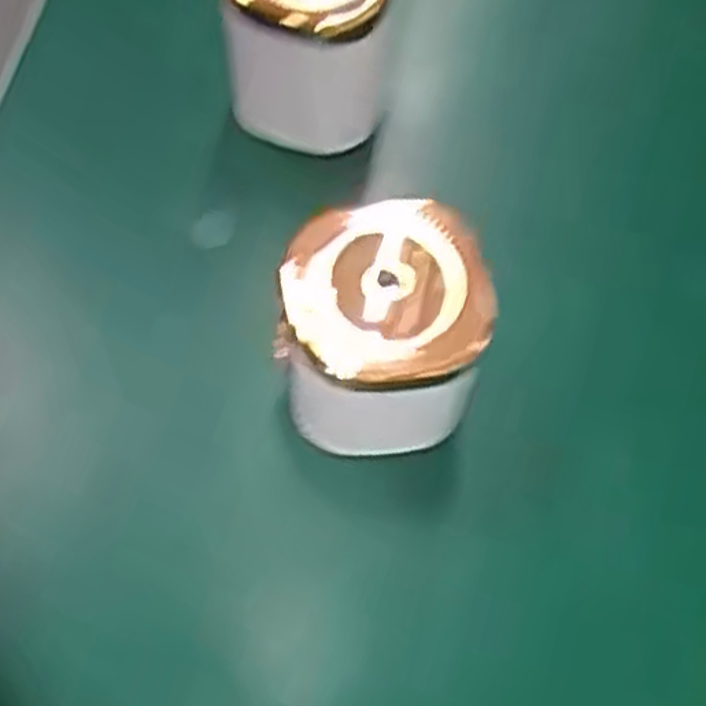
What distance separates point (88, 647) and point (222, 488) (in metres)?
0.109

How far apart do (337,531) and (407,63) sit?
19.4 centimetres

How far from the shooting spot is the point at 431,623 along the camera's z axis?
41.5cm

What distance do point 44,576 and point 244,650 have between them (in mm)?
97

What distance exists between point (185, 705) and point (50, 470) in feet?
0.411

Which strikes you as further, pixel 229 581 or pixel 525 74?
pixel 229 581

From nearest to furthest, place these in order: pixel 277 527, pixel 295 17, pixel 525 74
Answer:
pixel 295 17, pixel 525 74, pixel 277 527

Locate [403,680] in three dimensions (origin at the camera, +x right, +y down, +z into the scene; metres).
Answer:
(0.021, 0.141, 0.426)

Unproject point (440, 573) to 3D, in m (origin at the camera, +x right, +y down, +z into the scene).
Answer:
(0.035, 0.090, 0.404)

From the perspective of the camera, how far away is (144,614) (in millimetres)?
440

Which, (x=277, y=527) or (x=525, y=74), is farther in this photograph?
(x=277, y=527)

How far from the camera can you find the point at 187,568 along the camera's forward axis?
430 mm

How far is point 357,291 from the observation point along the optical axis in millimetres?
267

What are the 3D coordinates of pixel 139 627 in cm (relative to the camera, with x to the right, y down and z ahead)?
(-9.8, 12.5, 44.2)

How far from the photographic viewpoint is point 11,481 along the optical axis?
0.428m

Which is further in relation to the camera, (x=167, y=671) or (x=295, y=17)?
(x=167, y=671)

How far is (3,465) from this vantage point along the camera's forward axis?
426 millimetres

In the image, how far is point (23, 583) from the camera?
0.442m

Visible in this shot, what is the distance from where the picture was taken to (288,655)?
435mm

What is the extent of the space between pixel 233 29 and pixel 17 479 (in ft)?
0.736

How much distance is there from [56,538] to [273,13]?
0.255m

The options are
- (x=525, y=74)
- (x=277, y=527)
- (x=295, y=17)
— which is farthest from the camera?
(x=277, y=527)

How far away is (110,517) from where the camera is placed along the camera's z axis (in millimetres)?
428
